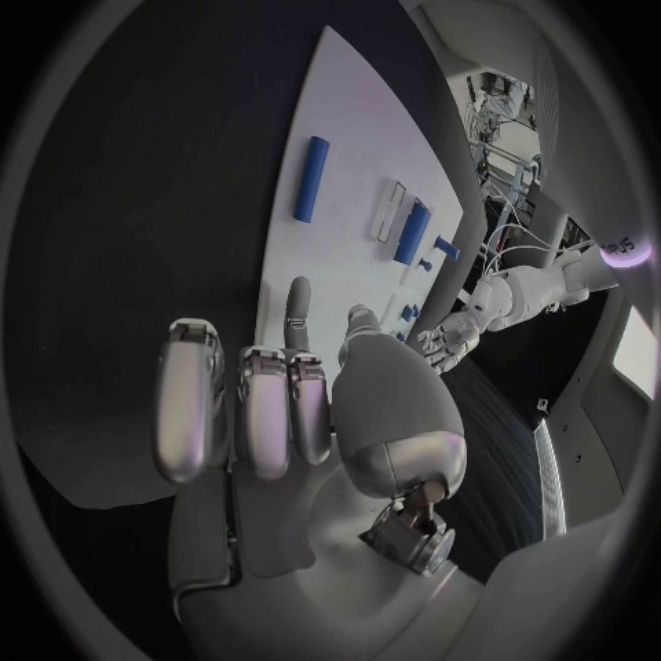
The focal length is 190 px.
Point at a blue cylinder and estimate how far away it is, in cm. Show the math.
Pixel: (317, 150)
Opposite edges: (301, 221), (320, 138)
Size in the image = √((320 − 301)² + (221 − 138)²) = 85 px
Physical size ≈ 5.0 cm
Distance from the camera = focal length × physical size / size in the image = 190 × 5.0 / 85 = 11.2 cm
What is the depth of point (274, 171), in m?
0.109
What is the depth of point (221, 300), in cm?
13.3
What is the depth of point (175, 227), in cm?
8.8
